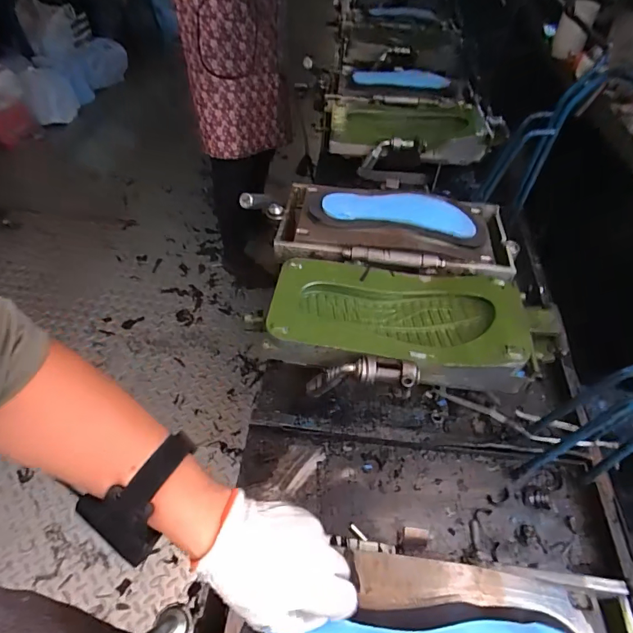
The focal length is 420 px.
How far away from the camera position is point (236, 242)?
1850 millimetres

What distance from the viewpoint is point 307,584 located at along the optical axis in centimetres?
32.7

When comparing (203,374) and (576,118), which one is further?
(203,374)

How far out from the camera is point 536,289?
839 mm

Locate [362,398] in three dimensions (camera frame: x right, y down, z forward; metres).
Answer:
(0.075, 0.135, 0.695)

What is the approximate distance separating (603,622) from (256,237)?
1.64 m

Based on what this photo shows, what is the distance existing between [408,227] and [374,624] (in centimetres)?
54.2

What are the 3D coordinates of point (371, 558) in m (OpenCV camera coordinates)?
(0.052, 0.228, 0.400)

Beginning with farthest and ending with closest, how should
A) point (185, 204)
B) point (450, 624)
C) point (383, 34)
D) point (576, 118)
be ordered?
1. point (185, 204)
2. point (383, 34)
3. point (576, 118)
4. point (450, 624)

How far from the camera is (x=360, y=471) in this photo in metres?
0.61

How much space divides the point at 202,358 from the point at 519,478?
116.8 centimetres

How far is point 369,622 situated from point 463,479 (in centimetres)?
30.0

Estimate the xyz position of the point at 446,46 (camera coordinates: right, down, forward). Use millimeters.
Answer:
(363, -755, 1190)

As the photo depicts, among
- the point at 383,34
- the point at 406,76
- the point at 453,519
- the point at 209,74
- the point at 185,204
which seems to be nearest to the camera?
the point at 453,519

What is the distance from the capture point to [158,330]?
161.2 centimetres

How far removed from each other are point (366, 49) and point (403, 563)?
1.32 metres

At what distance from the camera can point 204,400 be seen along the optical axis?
1.42 m

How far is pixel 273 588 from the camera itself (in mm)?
317

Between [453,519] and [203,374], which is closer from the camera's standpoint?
[453,519]

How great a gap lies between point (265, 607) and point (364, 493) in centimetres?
30.1

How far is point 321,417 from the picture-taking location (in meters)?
0.63

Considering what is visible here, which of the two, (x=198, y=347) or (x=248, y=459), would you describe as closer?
(x=248, y=459)

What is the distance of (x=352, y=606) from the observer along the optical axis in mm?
337
